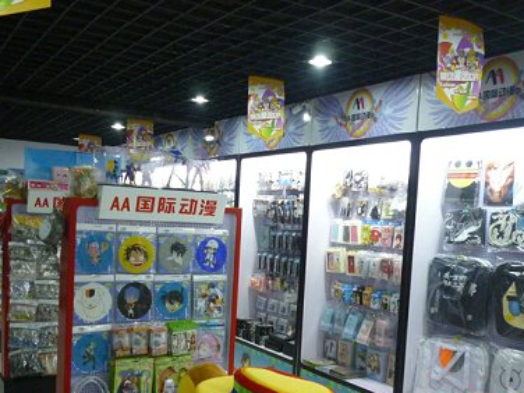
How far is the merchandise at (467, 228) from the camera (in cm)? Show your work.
Edges: (443, 226), (485, 226)
Real size ~ 24.1 cm
Size in pixels = 485 - 443 = 42 px
Focal length ~ 560 px
Distance from the camera = focal length * real size / size in pixels = 560 * 24.1 / 42 = 321.3 cm
